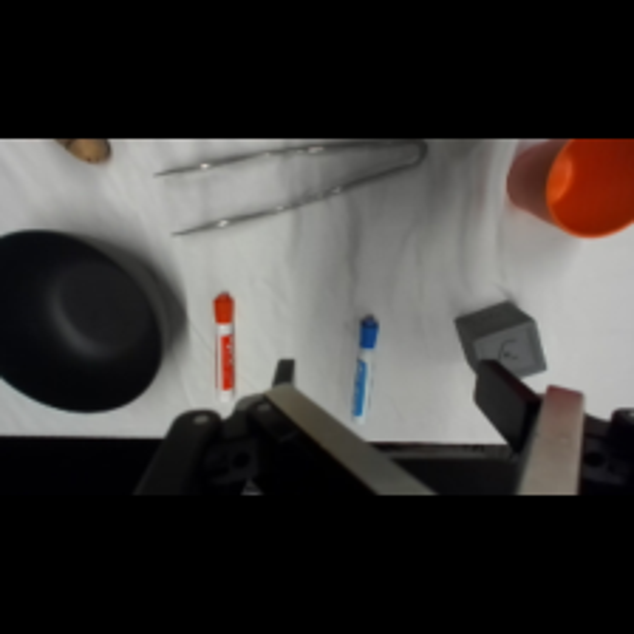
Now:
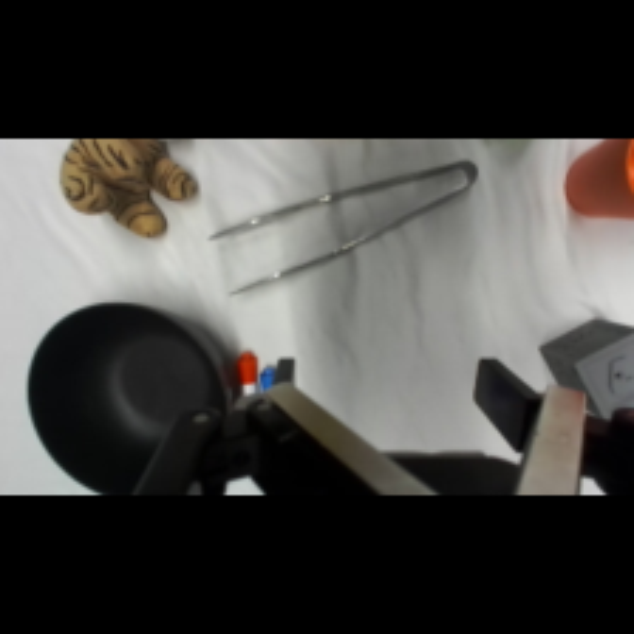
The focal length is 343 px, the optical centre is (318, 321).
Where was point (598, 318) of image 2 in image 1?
[509, 302]
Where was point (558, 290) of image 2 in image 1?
[481, 272]
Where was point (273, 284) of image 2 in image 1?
[218, 230]
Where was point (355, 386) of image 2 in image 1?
[289, 334]
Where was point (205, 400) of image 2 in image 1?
[145, 333]
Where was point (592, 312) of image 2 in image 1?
[505, 296]
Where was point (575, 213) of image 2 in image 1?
[511, 204]
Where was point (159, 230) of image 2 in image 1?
[102, 157]
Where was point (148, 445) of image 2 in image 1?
[95, 366]
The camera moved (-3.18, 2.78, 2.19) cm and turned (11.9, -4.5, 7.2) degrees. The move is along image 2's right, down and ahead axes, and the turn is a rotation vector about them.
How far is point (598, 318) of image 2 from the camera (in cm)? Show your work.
Same point in image 1: (509, 302)
Lens distortion: small
Corrected for the turn = (509, 302) rotated by (-11.9, 4.5, -7.2) degrees = (547, 347)
Parallax in x = 547 - 598 = -51 px
Pixels from centre = 547 - 318 = 229 px
Depth = (focal length * move right - pixels from centre * move ahead) / parallax = (343 * (-3.18) - 229 * 2.19) / (-51) = (-1090.74 - 501.51) / (-51) = -1592.25 / (-51) = 31.2 cm
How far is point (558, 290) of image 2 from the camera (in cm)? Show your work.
Same point in image 1: (481, 272)
Lens distortion: small
Corrected for the turn = (481, 272) rotated by (-11.9, 4.5, -7.2) degrees = (509, 321)
Parallax in x = 509 - 558 = -49 px
Pixels from centre = 509 - 318 = 191 px
Depth = (focal length * move right - pixels from centre * move ahead) / parallax = (343 * (-3.18) - 191 * 2.19) / (-49) = (-1090.74 - 418.29) / (-49) = -1509.03 / (-49) = 30.8 cm
